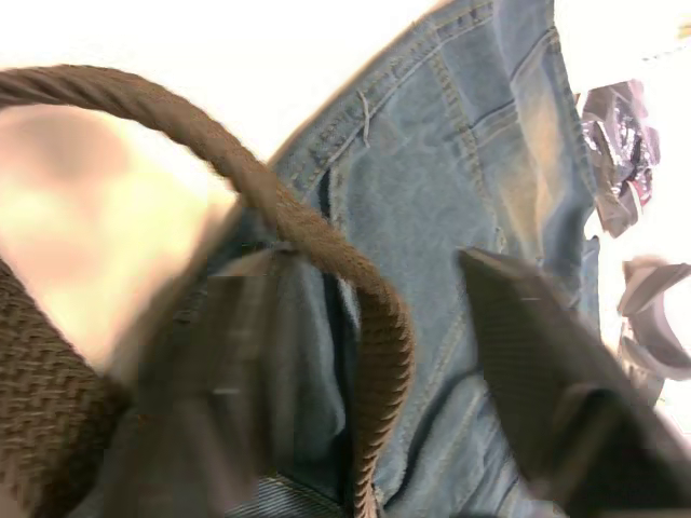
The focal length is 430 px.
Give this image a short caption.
Brown cord over blue denim
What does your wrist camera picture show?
A brown twisted cord and blue denim clothing lie on a bright, pale surface, with two blurry dark gripper fingers in the foreground.
From the camera, how far is the strap seen at 324,249 in centimetres?
9.5
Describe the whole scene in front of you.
A piece of faded blue denim with visible stitching lies on a bright, washed-out surface, and a thick brown cord curves across the view in front of it. Dark, out-of-focus gripper fingers reach in from below, and a coarse brown woven item sits at the left. Along the right side are a shiny, dark reddish crinkled item and a pale curved object.
Estimate the camera's range to the spot at pixel 555,208. Measure in centimetres.
34.1
From this vantage point, how far off is the spot at pixel 538,108 in centimetres?
31.5
Which is more close to camera, the spot at pixel 492,495 or the spot at pixel 442,58?
spot at pixel 442,58
